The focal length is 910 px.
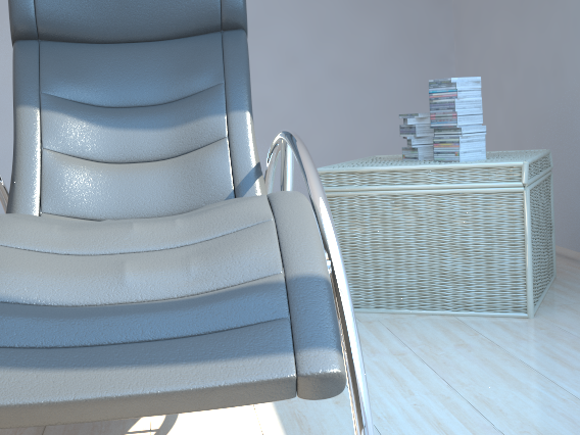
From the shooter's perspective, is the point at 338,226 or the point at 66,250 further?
the point at 338,226

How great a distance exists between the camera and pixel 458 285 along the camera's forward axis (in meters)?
3.06

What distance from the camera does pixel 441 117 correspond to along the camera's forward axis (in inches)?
125

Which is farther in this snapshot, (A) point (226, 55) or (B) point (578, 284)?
(B) point (578, 284)

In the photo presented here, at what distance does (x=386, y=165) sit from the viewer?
3.19 m

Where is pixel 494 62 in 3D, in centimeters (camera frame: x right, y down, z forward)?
(107, -81, 474)

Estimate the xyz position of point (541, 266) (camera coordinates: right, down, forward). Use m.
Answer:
(0.90, 0.17, 3.28)

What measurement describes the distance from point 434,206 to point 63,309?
6.07 feet

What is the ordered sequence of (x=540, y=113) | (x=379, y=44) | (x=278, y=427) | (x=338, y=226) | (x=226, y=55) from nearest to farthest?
(x=278, y=427)
(x=226, y=55)
(x=338, y=226)
(x=540, y=113)
(x=379, y=44)

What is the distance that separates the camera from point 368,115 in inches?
210

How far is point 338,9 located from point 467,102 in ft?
7.44

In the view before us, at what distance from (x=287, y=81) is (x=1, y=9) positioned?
1657 mm

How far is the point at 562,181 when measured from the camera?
4.05m

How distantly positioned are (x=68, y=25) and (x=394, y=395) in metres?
1.46

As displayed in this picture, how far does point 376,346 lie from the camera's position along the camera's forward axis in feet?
8.95

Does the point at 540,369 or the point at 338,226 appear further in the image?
the point at 338,226

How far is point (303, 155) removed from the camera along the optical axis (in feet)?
6.36

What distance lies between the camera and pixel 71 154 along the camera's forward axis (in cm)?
250

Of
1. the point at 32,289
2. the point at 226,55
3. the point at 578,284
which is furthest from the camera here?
the point at 578,284

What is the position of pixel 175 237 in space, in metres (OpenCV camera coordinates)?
(-0.21, 0.04, 1.65)

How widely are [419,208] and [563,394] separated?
1011 millimetres

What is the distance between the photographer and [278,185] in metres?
5.30

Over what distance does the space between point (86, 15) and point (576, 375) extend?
174cm
